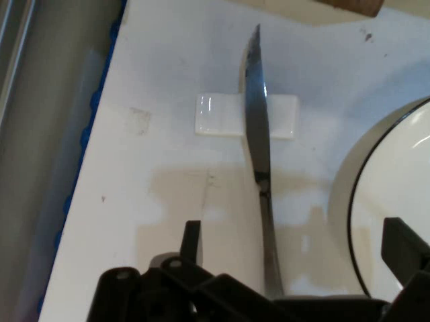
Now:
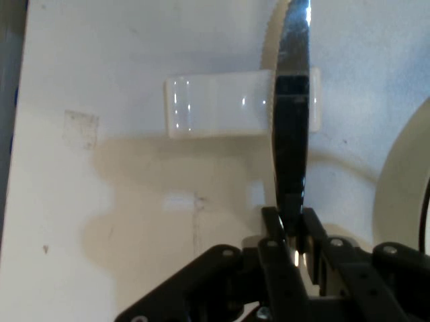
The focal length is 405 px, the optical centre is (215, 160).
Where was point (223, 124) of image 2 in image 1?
[231, 127]
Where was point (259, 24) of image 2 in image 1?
[264, 64]
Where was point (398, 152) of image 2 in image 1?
[349, 161]
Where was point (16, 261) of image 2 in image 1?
[83, 205]
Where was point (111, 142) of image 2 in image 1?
[156, 132]
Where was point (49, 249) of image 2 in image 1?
[105, 199]
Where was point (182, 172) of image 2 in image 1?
[201, 158]
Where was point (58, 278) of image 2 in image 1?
[108, 220]
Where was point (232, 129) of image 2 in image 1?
[236, 131]
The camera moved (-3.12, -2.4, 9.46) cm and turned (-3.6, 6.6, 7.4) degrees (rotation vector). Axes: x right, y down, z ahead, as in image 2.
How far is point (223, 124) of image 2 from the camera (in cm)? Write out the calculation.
Same point in image 1: (231, 127)
Lens distortion: small
Without the rotation = (231, 127) rotated by (3.6, -6.6, -7.4) degrees = (178, 102)
Shift in x = 178 − 223 = -45 px
Pixels from centre = 178 − 215 = -37 px
Depth = (focal length × move right − pixels from centre × move ahead) ÷ shift = (405 × (-3.12) − (-37) × 9.46) ÷ (-45) = (-1263.6 − (-350.02)) ÷ (-45) = -913.58 ÷ (-45) = 20.3 cm
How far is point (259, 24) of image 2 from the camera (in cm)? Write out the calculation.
Same point in image 1: (264, 64)
Lens distortion: small
Without the rotation = (264, 64) rotated by (3.6, -6.6, -7.4) degrees = (203, 35)
Shift in x = 203 − 259 = -56 px
Pixels from centre = 203 − 215 = -12 px
Depth = (focal length × move right − pixels from centre × move ahead) ÷ shift = (405 × (-3.12) − (-12) × 9.46) ÷ (-56) = (-1263.6 − (-113.52)) ÷ (-56) = -1150.08 ÷ (-56) = 20.5 cm
